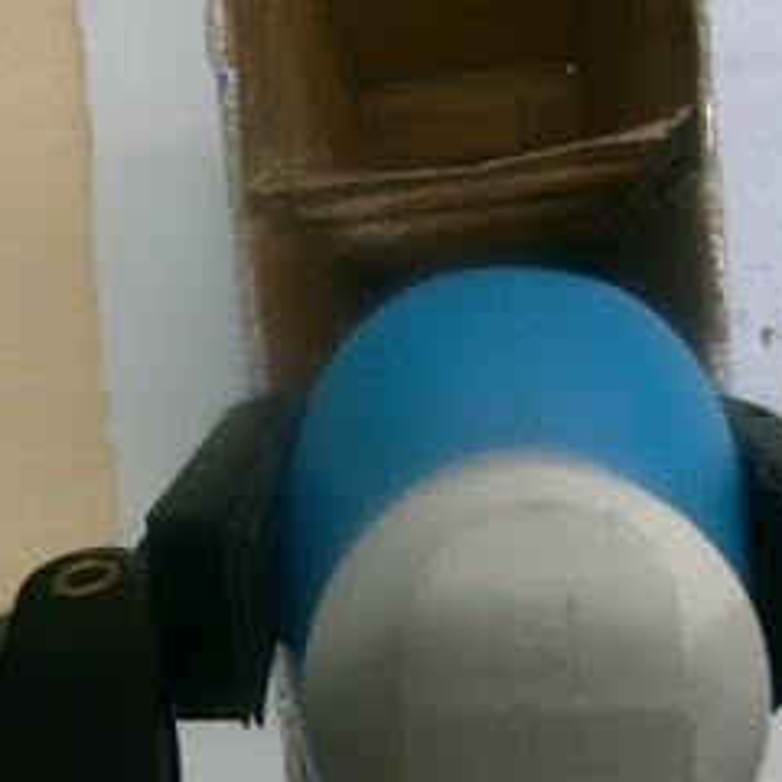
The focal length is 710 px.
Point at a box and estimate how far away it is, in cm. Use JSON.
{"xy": [464, 135], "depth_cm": 31.6}
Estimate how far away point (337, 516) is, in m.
0.078
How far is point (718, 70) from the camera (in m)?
0.309
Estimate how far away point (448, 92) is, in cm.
31.6
